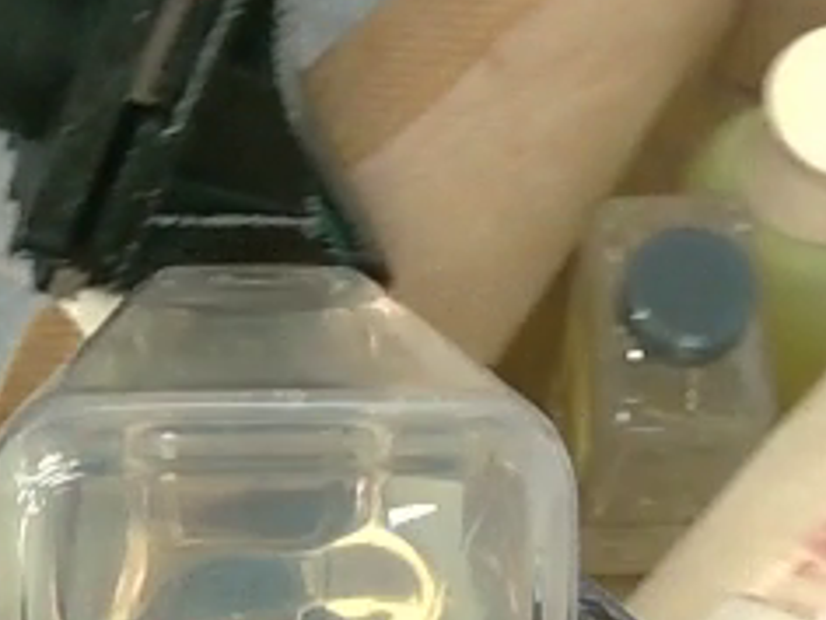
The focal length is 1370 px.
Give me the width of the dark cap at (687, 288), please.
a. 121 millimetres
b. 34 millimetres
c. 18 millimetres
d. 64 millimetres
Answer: b
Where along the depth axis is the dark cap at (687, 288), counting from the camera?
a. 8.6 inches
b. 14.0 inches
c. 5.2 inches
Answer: b
